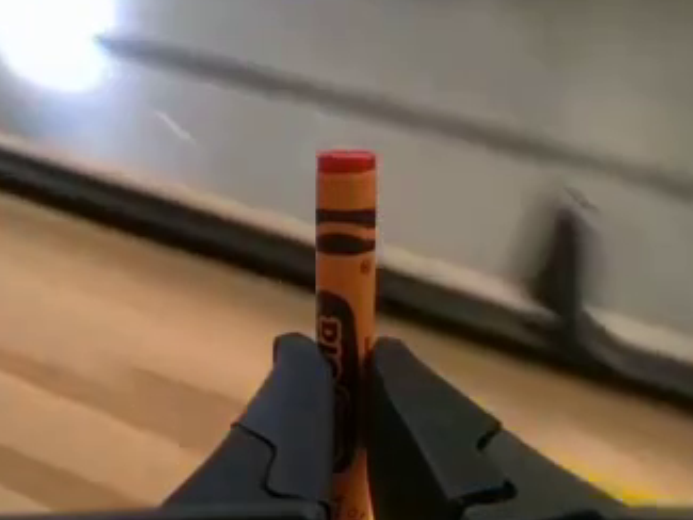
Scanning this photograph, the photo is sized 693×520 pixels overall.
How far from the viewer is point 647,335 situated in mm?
320

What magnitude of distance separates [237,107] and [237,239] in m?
1.634

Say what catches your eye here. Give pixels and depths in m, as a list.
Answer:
- orange crayon (346, 252): 0.097 m

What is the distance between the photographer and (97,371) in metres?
0.307

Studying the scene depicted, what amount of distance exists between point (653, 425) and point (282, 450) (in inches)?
11.15

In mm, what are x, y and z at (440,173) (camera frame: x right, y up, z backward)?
(233, 218, -1766)

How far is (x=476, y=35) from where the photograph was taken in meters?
2.216

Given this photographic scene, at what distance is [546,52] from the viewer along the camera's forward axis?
7.108 ft

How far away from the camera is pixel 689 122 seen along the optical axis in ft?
6.451

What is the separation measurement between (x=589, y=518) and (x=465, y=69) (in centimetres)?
215.0

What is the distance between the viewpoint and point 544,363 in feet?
1.066

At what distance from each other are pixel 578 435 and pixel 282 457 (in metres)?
0.265

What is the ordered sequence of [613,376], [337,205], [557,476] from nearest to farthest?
[557,476]
[337,205]
[613,376]

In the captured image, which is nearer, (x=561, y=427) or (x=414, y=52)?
(x=561, y=427)

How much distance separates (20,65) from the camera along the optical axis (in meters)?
1.986

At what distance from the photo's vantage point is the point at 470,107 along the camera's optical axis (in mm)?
1961

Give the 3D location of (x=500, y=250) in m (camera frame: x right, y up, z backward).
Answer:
(0.345, 0.022, -1.602)

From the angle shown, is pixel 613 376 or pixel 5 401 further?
pixel 613 376
